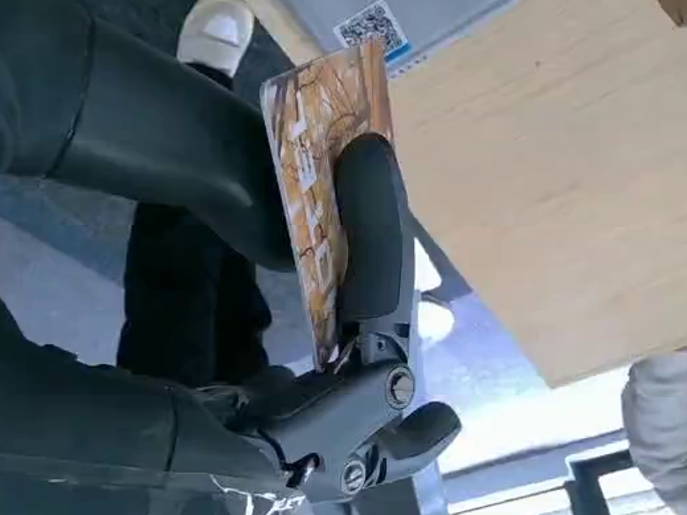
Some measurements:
Which is the far one, the spot at (438, 192) or the spot at (564, 274)? Use a full sentence.
Between the spot at (438, 192) and the spot at (564, 274), the more distant from the lens is the spot at (564, 274).
When you look at this picture and think about how far things are from the camera, which would you say is nearer, the spot at (285, 346) or the spot at (507, 354)? Use a full sentence.
The nearer to the camera, of the spot at (285, 346) and the spot at (507, 354), is the spot at (285, 346).
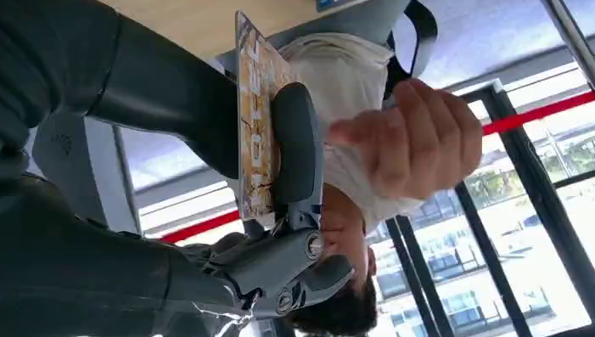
Which is the far one, the spot at (550, 175) or the spot at (300, 5)? Use a full sentence.
Between the spot at (550, 175) and the spot at (300, 5), the more distant from the lens is the spot at (550, 175).
When you look at this picture and think about how far things are from the camera, which would you say is nearer, the spot at (148, 169) or the spot at (496, 0)? Use a full sentence.
The nearer to the camera, of the spot at (148, 169) and the spot at (496, 0), is the spot at (496, 0).
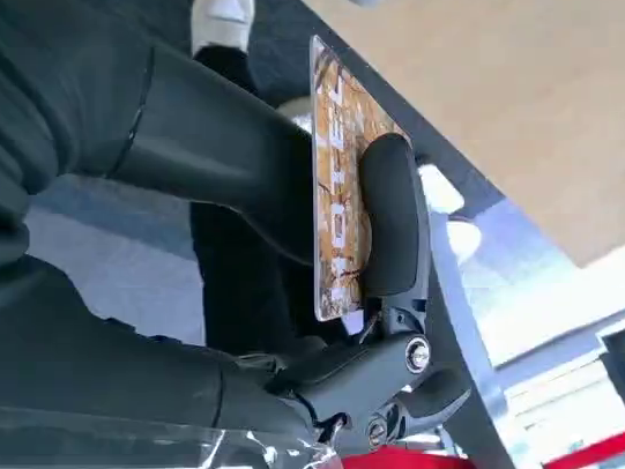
Which is the far one, the spot at (489, 416) or the spot at (545, 418)? Use a full sentence.
Between the spot at (489, 416) and the spot at (545, 418), the more distant from the lens is the spot at (545, 418).
When you look at this picture and think about how far things are from the camera, which would you say is nearer, the spot at (475, 369) or the spot at (541, 290)? Use a full sentence.
The nearer to the camera, of the spot at (475, 369) and the spot at (541, 290), is the spot at (475, 369).
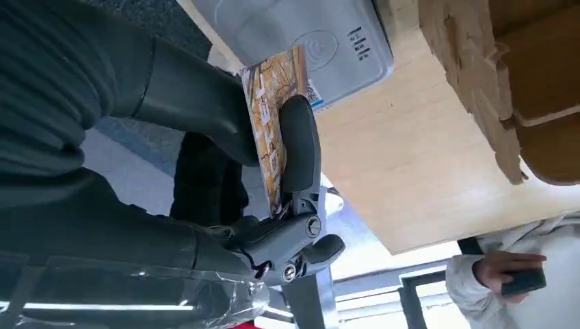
Which is the far one, the spot at (480, 211) or the spot at (556, 72)? Use a full sentence.
Between the spot at (480, 211) and the spot at (556, 72), the more distant from the lens is the spot at (480, 211).
When you look at this picture and think about how far things are from the camera, which would you say is nearer, the spot at (395, 271) or the spot at (426, 86)? Use a full sentence.
The nearer to the camera, of the spot at (395, 271) and the spot at (426, 86), is the spot at (426, 86).
